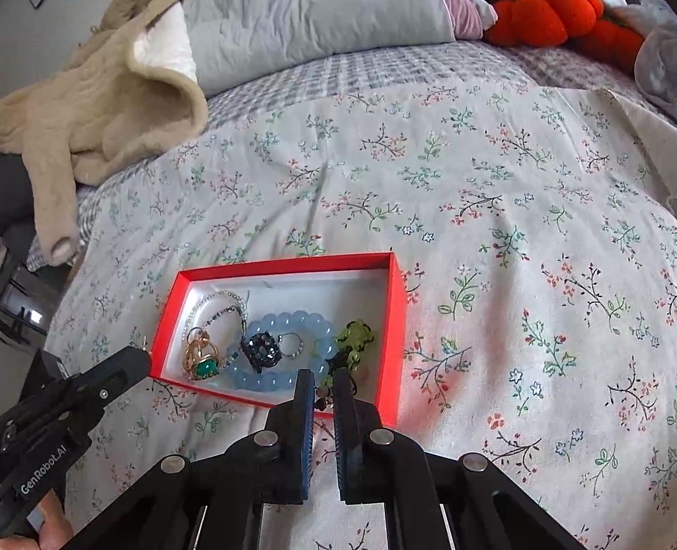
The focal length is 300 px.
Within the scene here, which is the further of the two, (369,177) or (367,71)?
(367,71)

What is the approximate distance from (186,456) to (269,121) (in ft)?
1.364

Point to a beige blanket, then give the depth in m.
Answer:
[103, 102], 0.601 m

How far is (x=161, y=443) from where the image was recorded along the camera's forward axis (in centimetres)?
20.5

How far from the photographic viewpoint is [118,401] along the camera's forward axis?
0.233 meters

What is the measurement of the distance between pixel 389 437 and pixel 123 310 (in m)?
0.371

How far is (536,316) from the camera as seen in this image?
17.4 centimetres

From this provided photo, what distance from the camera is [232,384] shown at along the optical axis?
176 mm

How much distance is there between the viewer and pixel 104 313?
12.70 inches

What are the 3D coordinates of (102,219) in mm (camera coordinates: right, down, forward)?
(-524, -139, 518)

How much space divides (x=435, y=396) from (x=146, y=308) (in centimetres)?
31.4

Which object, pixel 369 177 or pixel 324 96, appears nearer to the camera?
pixel 369 177

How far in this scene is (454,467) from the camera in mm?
64

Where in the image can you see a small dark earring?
[323,399]

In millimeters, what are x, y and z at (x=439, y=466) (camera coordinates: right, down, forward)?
(27, 49, 65)

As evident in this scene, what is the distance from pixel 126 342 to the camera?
0.924ft

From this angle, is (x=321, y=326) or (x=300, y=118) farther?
(x=300, y=118)

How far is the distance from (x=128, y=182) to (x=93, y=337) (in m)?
0.338

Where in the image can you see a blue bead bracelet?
[284,324]

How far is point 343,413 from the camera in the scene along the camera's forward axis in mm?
86

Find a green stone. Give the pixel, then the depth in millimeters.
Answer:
[204,367], 179 millimeters
